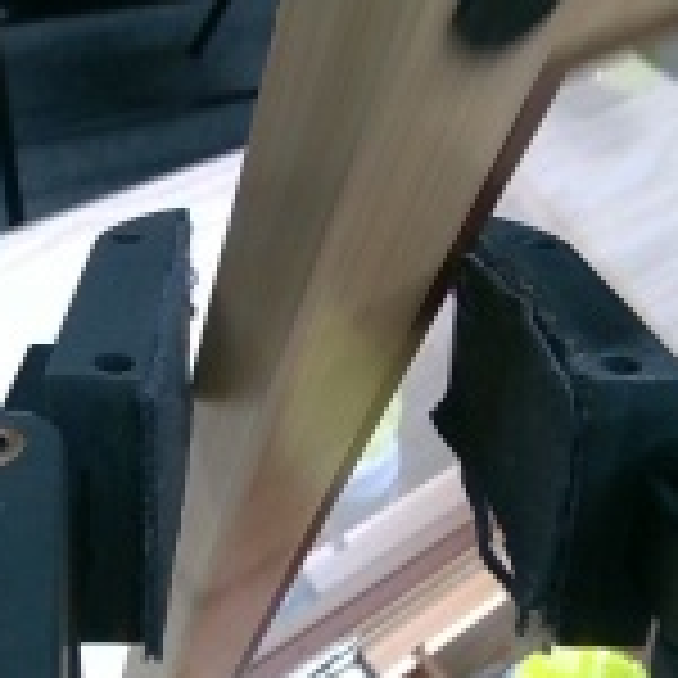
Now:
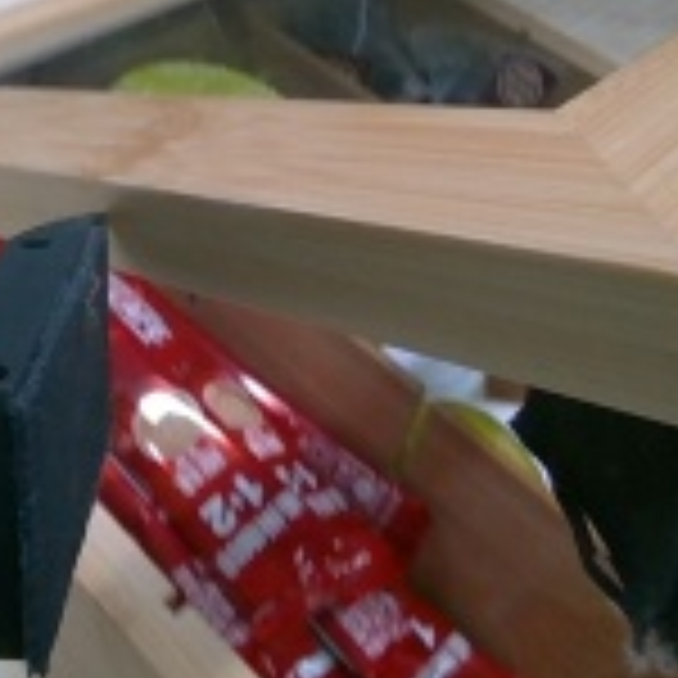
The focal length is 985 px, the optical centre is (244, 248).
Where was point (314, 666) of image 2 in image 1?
out of view
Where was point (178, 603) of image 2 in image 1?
out of view
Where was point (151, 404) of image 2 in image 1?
out of view
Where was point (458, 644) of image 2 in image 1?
out of view
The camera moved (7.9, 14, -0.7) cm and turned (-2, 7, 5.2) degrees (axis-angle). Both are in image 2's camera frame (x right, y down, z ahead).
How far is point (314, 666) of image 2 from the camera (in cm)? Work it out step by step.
In image 1: out of view, so can't triangulate
Depth ≈ 19.7 cm
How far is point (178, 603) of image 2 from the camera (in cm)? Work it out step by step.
In image 1: out of view, so can't triangulate
Depth ≈ 16.4 cm
